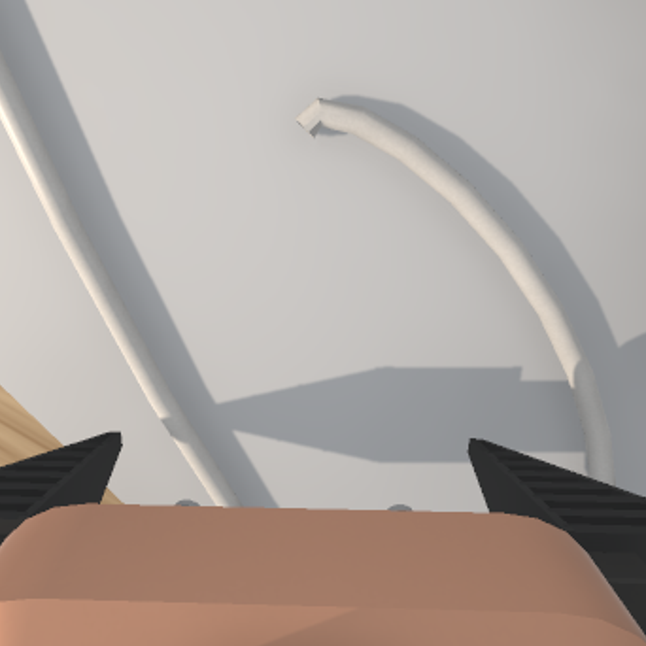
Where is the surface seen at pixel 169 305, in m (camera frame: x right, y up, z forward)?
(-0.042, 0.005, 0.124)

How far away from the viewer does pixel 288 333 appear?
0.428 ft

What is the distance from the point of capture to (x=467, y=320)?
0.437ft

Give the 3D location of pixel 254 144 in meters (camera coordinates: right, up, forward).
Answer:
(-0.017, 0.044, 0.110)

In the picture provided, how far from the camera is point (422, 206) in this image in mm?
120

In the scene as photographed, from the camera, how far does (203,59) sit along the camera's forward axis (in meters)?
0.101

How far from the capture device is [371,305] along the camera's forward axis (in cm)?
12.9

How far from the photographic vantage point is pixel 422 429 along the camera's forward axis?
14.6 centimetres

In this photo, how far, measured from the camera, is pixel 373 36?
103 millimetres

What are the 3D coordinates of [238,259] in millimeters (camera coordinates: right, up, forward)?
(-23, 17, 121)

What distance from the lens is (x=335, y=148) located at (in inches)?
4.41

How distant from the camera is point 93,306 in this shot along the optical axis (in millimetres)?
123
